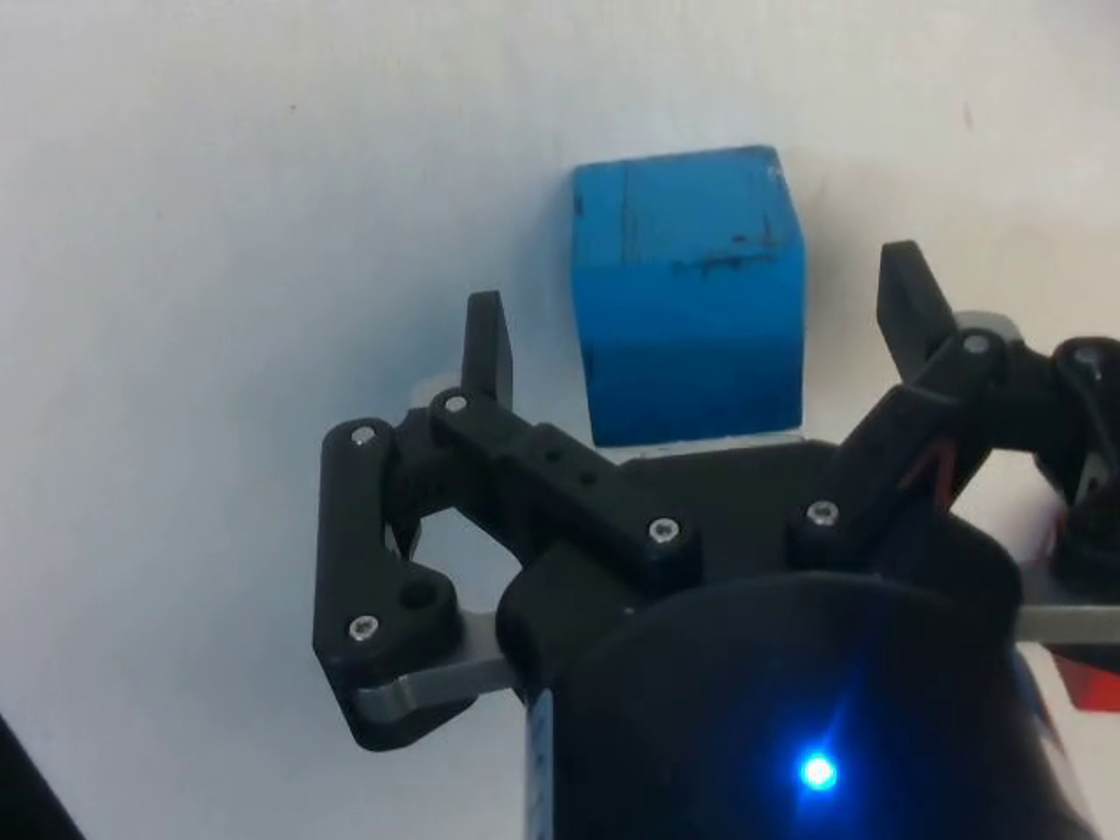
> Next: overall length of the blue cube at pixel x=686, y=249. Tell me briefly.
Measured along its longest side, the blue cube at pixel x=686, y=249 is about 68 mm.
